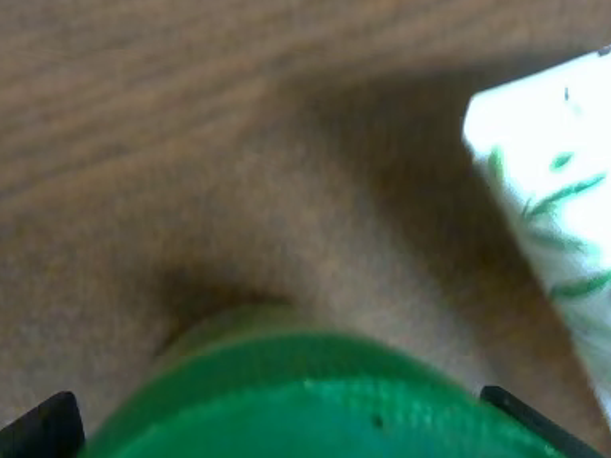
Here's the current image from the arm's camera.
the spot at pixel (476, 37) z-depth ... 5.6 in.
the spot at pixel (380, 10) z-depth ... 5.4 in.
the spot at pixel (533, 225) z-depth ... 3.9 in.
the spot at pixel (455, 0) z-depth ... 5.6 in.
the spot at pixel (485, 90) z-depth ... 5.5 in.
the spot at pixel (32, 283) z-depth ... 4.8 in.
